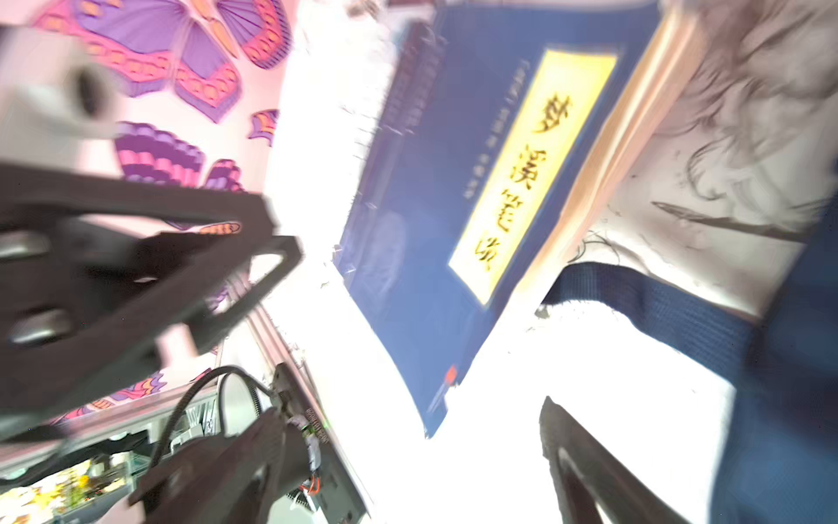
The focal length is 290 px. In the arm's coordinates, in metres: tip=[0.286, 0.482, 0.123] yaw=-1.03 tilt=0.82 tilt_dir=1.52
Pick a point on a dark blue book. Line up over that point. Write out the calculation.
Dark blue book: pixel (530, 99)
Going straight down, the gripper lands at: (536, 341)
Offset right in the picture ≈ 0.016 m (measured parallel to the ground, though from here the point appears left of the landing spot)
Offset up in the picture ≈ 0.110 m
Picture right, in the arm's axes = (cos(yaw), sin(yaw)) = (cos(-1.03), sin(-1.03)) = (0.515, -0.857)
Picture up, in the arm's axes = (-sin(yaw), cos(yaw)) = (0.857, 0.515)
Move = offset right × picture right + offset up × picture up = 0.016 × (0.515, -0.857) + 0.110 × (0.857, 0.515) = (0.103, 0.043) m
Target = tip + move = (0.286, 0.482) + (0.103, 0.043) = (0.389, 0.525) m
Length of the move = √(0.103² + 0.043²) = 0.112 m
Lined up before the move (within 0.02 m)? 0.112 ≥ 0.02, so no
